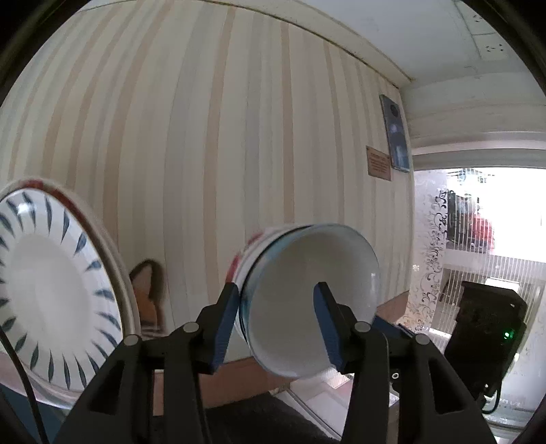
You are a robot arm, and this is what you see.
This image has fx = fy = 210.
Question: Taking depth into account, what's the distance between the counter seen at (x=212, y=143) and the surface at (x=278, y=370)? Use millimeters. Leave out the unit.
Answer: 194

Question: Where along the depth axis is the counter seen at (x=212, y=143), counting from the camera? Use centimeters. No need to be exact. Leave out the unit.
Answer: 18

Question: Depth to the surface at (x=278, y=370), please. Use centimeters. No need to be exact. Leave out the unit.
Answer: 11

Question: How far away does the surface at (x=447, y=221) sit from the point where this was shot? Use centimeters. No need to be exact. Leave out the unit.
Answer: 39

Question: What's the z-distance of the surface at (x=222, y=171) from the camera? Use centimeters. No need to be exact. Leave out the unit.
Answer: 19

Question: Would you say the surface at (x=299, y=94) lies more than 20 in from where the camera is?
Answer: No

